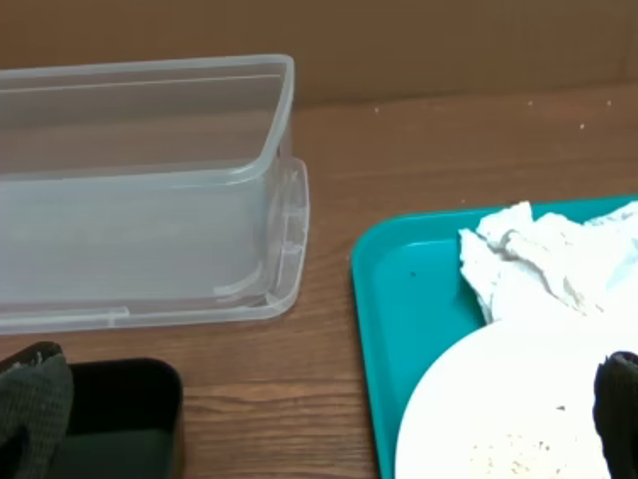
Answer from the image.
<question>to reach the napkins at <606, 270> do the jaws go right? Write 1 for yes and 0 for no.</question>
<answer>1</answer>
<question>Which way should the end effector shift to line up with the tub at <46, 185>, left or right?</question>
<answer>For the tub at <46, 185>, it's left.</answer>
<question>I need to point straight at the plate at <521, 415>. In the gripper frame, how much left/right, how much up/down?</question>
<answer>Move 8.6 centimetres to the right and 13.8 centimetres down.</answer>
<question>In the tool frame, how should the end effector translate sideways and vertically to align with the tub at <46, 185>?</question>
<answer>Aligning the claw with the tub at <46, 185> in the gripper frame takes 15.5 centimetres to the left and 6.1 centimetres down.</answer>
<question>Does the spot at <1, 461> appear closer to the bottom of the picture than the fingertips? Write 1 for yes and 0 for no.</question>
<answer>1.</answer>
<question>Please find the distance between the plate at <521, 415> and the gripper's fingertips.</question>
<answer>19.6 centimetres in a straight line.</answer>
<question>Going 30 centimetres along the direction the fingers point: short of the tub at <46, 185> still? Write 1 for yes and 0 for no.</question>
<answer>0</answer>
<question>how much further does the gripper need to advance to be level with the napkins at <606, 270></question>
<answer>Something like 18.6 centimetres.</answer>
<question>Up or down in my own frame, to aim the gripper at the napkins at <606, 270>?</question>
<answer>The gripper should go down.</answer>
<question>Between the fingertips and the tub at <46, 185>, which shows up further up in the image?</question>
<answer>The tub at <46, 185> is further up in the image.</answer>
